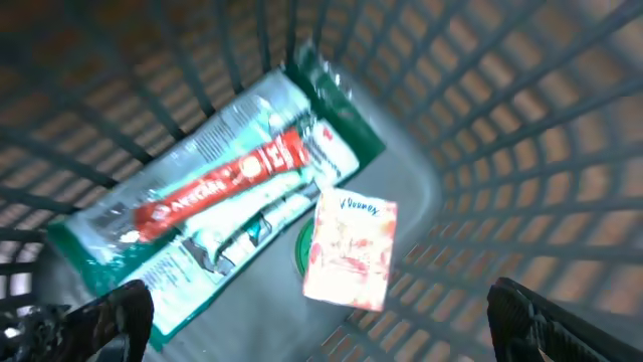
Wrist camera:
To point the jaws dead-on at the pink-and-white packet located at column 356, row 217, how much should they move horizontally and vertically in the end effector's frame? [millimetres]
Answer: Right 23 millimetres; down 47 millimetres
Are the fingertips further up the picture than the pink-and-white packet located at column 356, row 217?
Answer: No
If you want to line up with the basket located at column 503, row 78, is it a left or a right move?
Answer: Right
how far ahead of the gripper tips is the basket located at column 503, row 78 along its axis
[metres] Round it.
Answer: ~0.16 metres
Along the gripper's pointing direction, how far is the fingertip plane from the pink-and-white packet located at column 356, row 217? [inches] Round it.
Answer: ~5 inches
